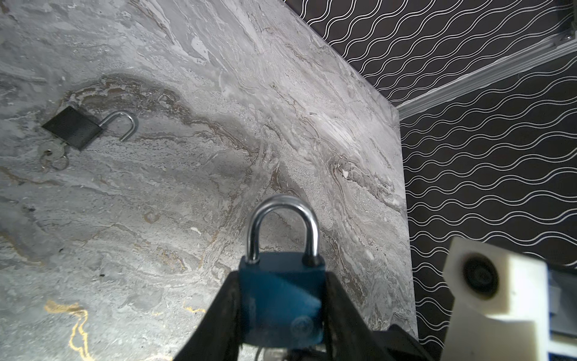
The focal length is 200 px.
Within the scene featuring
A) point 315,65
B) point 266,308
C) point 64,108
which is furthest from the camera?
point 315,65

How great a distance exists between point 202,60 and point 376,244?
498 millimetres

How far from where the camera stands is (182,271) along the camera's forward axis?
23.5 centimetres

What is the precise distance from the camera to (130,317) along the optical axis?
0.201m

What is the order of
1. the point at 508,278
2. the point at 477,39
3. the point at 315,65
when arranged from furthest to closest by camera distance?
the point at 477,39 > the point at 315,65 > the point at 508,278

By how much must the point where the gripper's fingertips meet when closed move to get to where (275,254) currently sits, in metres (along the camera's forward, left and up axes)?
(0.000, 0.003, 0.014)

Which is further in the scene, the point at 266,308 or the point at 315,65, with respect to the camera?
the point at 315,65

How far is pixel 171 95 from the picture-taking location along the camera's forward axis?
10.44 inches

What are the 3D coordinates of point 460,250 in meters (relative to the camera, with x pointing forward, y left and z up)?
(0.124, -0.109, -0.047)

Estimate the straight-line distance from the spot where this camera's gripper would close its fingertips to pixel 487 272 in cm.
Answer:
11.2

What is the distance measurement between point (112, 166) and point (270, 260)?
221 millimetres

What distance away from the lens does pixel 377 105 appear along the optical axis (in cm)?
62.9

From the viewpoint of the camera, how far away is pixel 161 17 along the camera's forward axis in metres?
0.277

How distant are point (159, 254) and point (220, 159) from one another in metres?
0.129

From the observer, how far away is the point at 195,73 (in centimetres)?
29.1

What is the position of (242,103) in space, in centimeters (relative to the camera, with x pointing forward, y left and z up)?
(33.0, 6.6, 10.0)

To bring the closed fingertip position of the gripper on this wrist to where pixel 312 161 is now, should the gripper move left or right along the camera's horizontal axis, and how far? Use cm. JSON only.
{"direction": "right", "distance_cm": 5.9}

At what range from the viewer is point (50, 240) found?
0.179m

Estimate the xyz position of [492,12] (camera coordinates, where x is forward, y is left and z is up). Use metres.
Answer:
(0.457, -0.476, 0.331)

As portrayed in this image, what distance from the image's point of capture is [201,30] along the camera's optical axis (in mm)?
311

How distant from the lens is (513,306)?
0.098 m

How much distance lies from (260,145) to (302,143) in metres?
0.098

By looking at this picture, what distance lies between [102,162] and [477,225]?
753 mm

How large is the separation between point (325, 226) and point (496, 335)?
287 mm

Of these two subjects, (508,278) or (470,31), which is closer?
(508,278)

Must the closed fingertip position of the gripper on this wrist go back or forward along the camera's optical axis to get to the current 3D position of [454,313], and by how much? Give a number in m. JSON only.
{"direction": "forward", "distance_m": 0.031}

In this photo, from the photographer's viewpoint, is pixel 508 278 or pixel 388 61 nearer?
pixel 508 278
